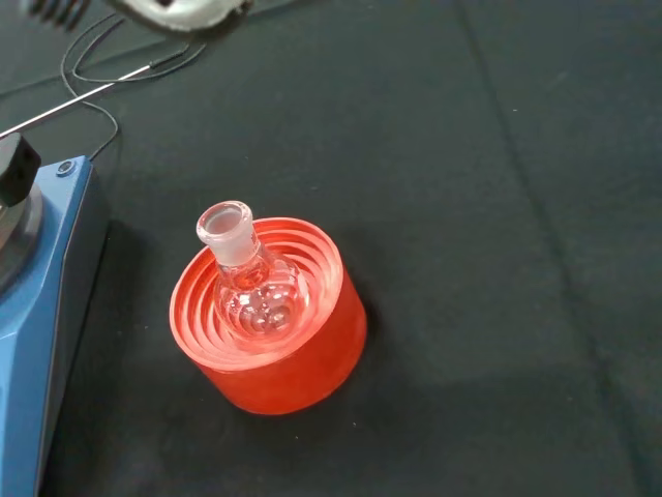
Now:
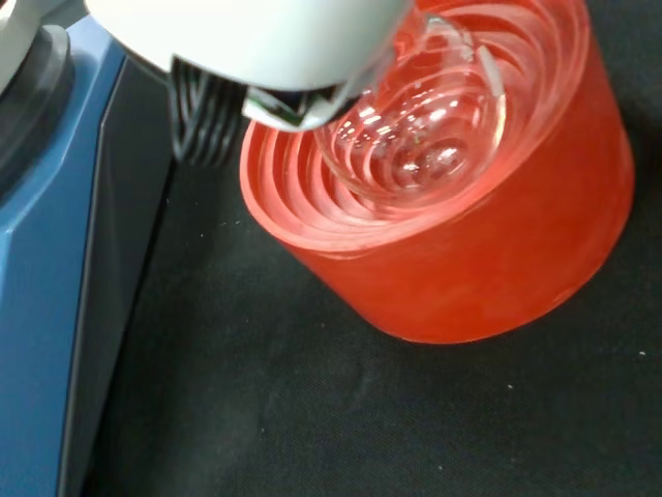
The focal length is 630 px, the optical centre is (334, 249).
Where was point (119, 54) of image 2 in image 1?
[76, 201]
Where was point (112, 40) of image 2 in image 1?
[73, 192]
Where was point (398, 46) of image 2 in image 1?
[260, 272]
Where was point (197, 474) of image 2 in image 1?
[119, 484]
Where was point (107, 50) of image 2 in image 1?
[70, 201]
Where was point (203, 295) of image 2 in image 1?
[122, 374]
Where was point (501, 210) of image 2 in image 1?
[298, 358]
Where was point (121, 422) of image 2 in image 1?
[63, 453]
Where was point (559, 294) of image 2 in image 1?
[324, 393]
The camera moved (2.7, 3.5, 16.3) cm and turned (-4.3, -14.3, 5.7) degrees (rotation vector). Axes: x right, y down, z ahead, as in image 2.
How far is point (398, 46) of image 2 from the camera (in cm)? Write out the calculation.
In image 1: (260, 272)
Lens distortion: small
Without the rotation = (260, 272) rotated by (4.3, 14.3, -5.7) degrees = (418, 224)
Shift in y = 224 - 46 = 178 px
Pixels from centre = 224 - 249 = -25 px
Depth = (focal length * move down - pixels from centre * move ahead) / shift = (630 * 3.5 - (-25) * 16.3) / 178 = (2205 - (-407.5)) / 178 = 2612.5 / 178 = 14.7 cm
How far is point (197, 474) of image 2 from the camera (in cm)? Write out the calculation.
In image 1: (119, 484)
Lens distortion: small
Without the rotation = (119, 484) rotated by (4.3, 14.3, -5.7) degrees = (307, 433)
Shift in x = 307 - 197 = 110 px
Pixels from centre = 307 - 334 = -27 px
Depth = (focal length * move right - pixels from centre * move ahead) / shift = (630 * 2.7 - (-27) * 16.3) / 110 = (1701 - (-440.1)) / 110 = 2141.1 / 110 = 19.5 cm
